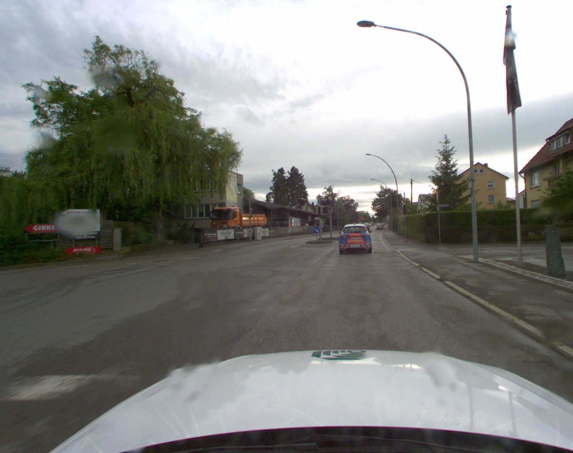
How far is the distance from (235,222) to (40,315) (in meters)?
27.7

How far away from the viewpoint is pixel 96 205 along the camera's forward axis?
24695mm

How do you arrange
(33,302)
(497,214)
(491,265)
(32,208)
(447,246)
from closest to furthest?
(33,302) < (491,265) < (447,246) < (497,214) < (32,208)

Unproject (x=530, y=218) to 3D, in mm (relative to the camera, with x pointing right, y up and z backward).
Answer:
(14947, 459, -18463)

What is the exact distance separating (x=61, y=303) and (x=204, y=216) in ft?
115

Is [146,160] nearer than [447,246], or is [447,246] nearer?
[447,246]

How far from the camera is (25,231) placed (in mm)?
22634

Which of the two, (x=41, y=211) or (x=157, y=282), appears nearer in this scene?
(x=157, y=282)

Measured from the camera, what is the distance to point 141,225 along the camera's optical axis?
115 ft

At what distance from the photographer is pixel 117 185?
2361 centimetres

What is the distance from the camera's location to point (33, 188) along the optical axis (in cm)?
2297

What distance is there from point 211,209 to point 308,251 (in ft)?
81.3

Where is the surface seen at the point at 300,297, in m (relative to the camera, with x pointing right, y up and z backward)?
(0.35, -1.49, -7.14)

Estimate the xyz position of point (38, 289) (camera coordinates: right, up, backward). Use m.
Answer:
(-6.07, -1.56, -9.39)

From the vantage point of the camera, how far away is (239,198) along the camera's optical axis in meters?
44.7

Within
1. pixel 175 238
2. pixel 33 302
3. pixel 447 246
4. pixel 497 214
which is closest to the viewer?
pixel 33 302

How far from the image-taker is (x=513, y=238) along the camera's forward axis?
742 inches

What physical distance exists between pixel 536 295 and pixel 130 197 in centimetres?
2495

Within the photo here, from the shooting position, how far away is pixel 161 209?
36065mm

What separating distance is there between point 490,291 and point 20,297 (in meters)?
10.3

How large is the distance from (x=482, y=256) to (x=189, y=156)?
20126 millimetres

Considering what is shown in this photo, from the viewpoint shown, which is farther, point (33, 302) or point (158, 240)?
point (158, 240)

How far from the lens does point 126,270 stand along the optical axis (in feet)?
43.0
